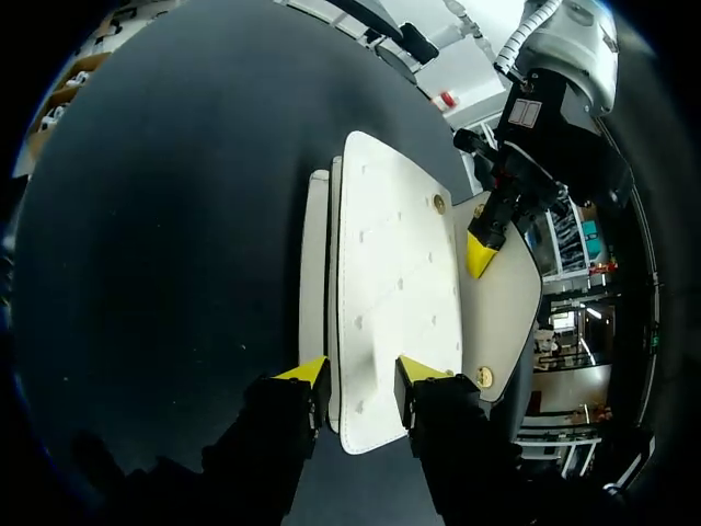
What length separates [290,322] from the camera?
0.486 feet

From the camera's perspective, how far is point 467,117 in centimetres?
272.0

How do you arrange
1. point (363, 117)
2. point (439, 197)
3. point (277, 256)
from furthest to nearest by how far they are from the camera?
point (363, 117) > point (439, 197) > point (277, 256)

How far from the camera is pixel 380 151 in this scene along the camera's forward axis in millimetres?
152

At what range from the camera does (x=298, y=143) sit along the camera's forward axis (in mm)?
175

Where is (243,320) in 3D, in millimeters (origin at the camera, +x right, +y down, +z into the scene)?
(-73, 29, 126)

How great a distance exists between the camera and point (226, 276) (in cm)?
12.2

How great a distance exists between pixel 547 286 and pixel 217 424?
3.233m

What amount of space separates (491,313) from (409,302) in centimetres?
8.4

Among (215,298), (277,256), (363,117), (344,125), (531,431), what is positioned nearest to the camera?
(215,298)

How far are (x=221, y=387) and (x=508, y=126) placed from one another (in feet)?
0.853

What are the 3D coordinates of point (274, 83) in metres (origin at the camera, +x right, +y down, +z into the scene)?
(-0.088, -0.187, 0.161)

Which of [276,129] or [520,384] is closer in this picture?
[276,129]

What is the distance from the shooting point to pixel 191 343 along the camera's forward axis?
0.100 meters

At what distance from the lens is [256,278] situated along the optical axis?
13.7 cm

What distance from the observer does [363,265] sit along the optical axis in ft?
0.398

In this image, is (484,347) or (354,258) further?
(484,347)

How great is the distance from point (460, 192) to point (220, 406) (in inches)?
20.38

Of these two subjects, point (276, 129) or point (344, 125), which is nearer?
point (276, 129)

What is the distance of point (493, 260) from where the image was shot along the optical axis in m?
0.176

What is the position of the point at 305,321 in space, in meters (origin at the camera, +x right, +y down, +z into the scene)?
(-0.037, 0.032, 0.143)

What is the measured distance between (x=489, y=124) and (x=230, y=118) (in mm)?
3969

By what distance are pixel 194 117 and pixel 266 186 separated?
87 millimetres
